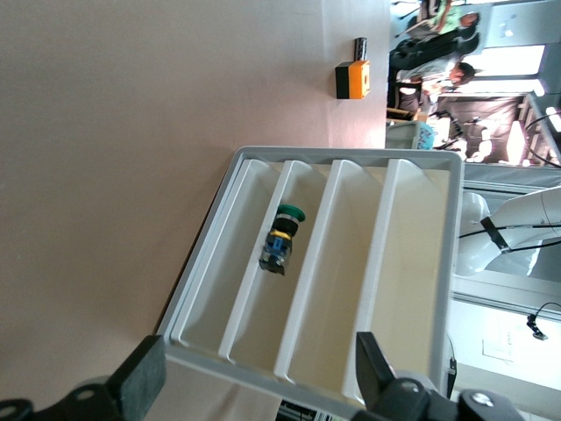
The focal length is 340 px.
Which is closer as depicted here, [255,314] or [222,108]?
[255,314]

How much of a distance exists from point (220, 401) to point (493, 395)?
20.62 inches

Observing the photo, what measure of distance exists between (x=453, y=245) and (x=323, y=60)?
1.840 feet

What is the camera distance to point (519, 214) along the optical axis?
41.09 inches

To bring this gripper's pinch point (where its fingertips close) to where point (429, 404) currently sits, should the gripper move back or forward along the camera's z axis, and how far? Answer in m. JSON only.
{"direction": "back", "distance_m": 0.064}

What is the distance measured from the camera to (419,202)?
15.36 inches

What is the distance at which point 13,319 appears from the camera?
0.248m

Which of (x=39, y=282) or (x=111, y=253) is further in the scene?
(x=111, y=253)

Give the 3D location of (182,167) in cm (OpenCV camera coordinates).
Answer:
(-11.5, -5.4, 38.8)

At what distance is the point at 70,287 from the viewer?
0.932 feet

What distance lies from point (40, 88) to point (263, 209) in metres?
0.275

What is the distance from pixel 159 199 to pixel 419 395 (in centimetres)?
32.0

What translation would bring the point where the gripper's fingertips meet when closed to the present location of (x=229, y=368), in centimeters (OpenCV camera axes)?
(-4.4, 9.3, 17.5)

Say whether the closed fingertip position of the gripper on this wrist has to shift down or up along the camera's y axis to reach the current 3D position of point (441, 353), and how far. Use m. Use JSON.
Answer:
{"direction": "down", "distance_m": 0.053}

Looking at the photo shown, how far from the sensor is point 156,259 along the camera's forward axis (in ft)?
1.214

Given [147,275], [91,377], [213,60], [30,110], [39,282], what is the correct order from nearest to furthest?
1. [30,110]
2. [39,282]
3. [91,377]
4. [147,275]
5. [213,60]

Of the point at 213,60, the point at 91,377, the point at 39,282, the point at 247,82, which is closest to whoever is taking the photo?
the point at 39,282

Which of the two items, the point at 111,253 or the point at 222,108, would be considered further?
the point at 222,108

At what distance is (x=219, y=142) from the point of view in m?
0.444

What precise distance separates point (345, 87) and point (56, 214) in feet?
2.373

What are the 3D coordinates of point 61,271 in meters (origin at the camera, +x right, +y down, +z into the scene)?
(-0.181, 0.047, 0.275)

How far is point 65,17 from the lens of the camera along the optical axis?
253 millimetres

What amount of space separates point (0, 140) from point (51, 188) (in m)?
0.046

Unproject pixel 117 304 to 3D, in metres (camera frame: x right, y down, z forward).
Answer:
(-0.162, 0.089, 0.330)

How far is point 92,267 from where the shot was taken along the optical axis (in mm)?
300

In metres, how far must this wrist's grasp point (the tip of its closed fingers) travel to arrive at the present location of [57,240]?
0.204

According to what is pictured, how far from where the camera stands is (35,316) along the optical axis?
261mm
